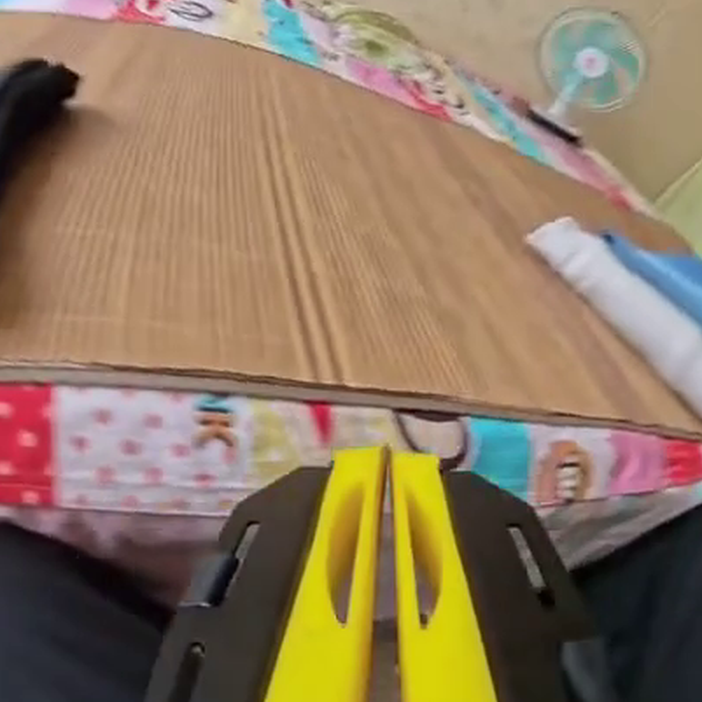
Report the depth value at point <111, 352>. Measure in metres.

0.275m

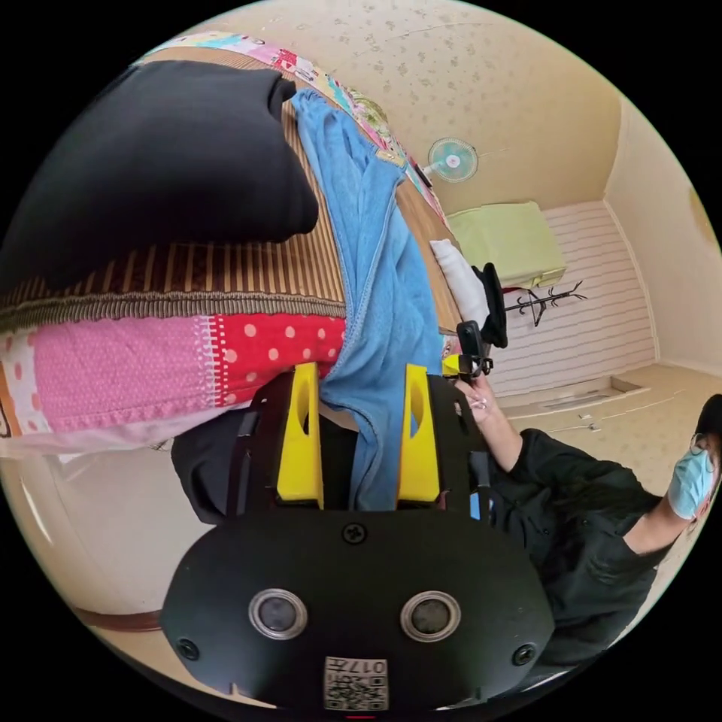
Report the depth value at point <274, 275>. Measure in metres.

0.185m

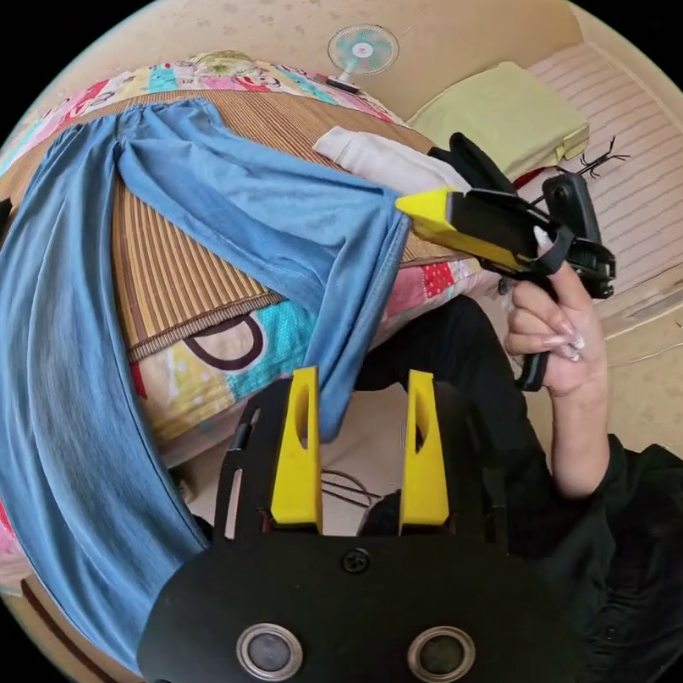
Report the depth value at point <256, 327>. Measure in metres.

0.290m

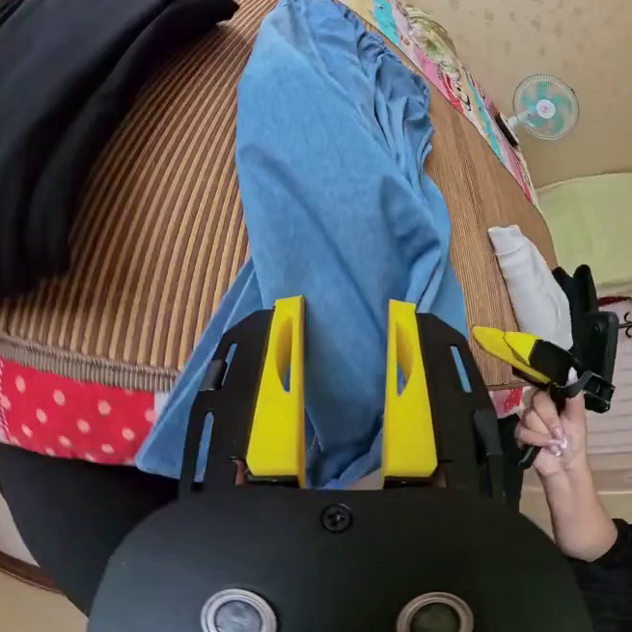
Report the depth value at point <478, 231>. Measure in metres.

0.546m

